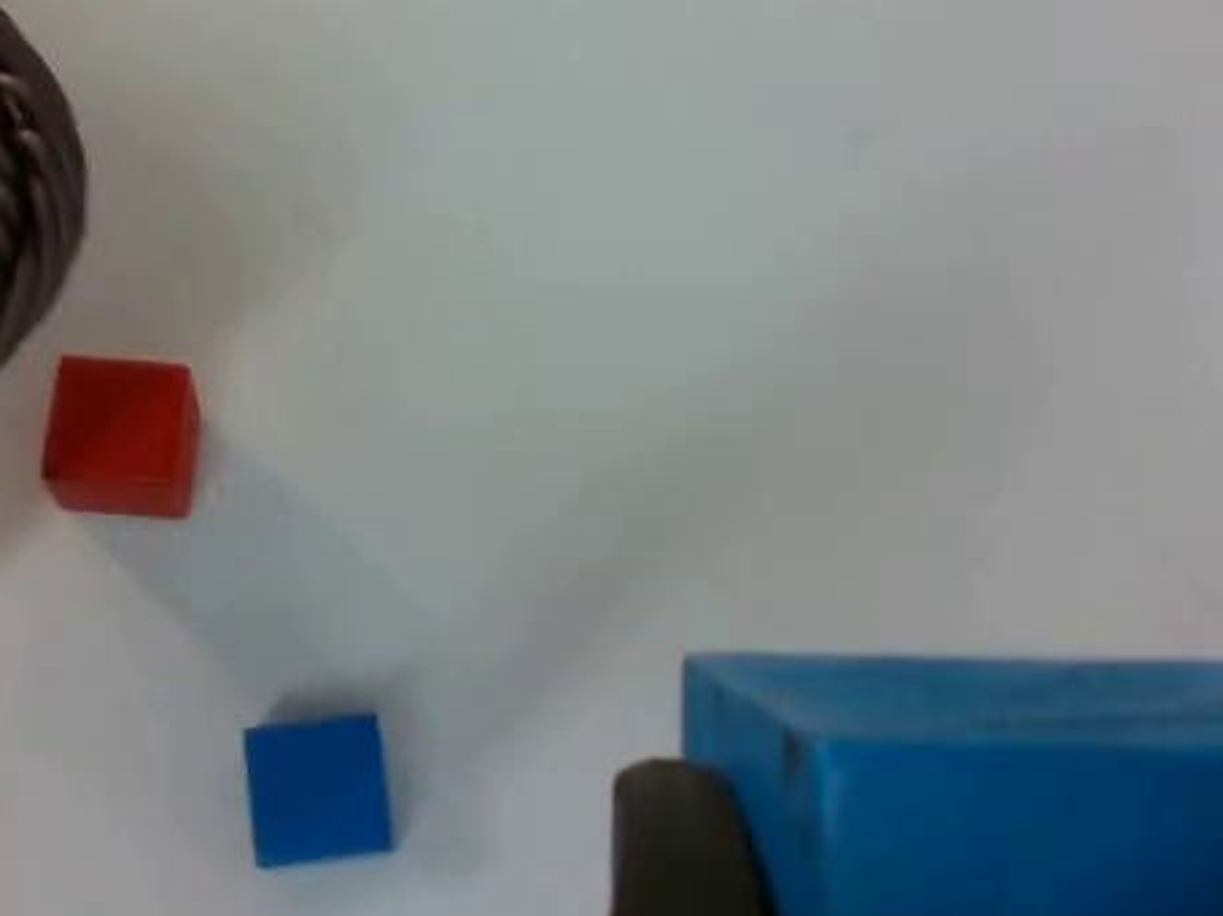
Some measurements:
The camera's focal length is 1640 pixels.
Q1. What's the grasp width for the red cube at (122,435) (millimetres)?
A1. 33

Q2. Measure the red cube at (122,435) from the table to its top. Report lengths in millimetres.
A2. 28

